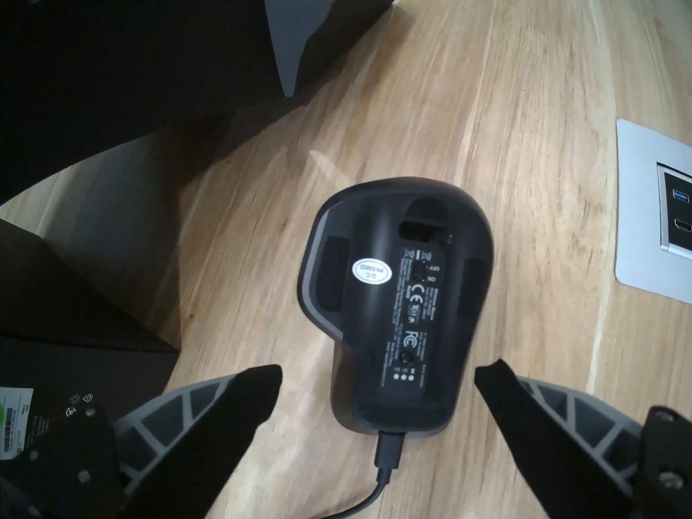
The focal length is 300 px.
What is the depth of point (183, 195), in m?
0.203
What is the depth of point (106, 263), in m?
0.199
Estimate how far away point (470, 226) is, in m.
0.128
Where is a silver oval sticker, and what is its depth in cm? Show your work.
Location: (371, 270)
Opposite edges: (352, 271), (391, 271)
Size in pixels = 391 - 352 = 39 px
True size: about 1.6 cm
Depth = focal length * true size / size in pixels = 300 * 1.6 / 39 = 12.3 cm
